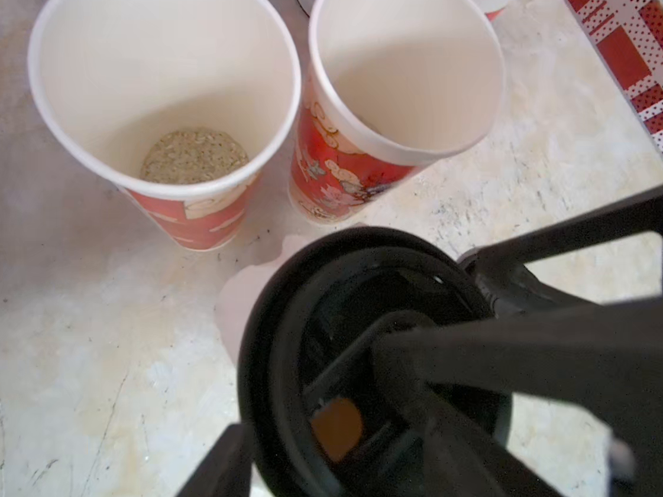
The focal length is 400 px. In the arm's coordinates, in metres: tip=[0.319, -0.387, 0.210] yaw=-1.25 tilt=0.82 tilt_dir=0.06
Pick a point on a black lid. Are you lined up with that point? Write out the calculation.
Black lid: pixel (289, 359)
Where the gripper would land if lowered straight down: (328, 438)
Error right in the picture: about -0.011 m
Error up in the picture: about 0.018 m
Picture right, in the arm's axes = (cos(yaw), sin(yaw)) = (cos(-1.25), sin(-1.25)) = (0.315, -0.949)
Picture up, in the arm's axes = (-sin(yaw), cos(yaw)) = (0.949, 0.315)
Move = error right * picture right + error up * picture up = -0.011 * (0.315, -0.949) + 0.018 * (0.949, 0.315) = (0.014, 0.016) m
New position = tip + move = (0.319, -0.387) + (0.014, 0.016) = (0.333, -0.371) m
Length of the move = sqrt(0.014^2 + 0.016^2) = 0.021 m
Lined up (within 0.02 m)? 0.021 >= 0.02, so no
